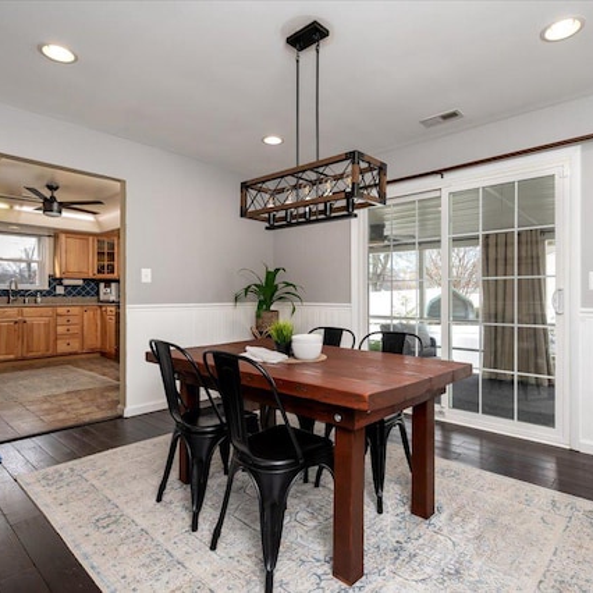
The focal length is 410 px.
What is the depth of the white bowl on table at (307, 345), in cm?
224.8
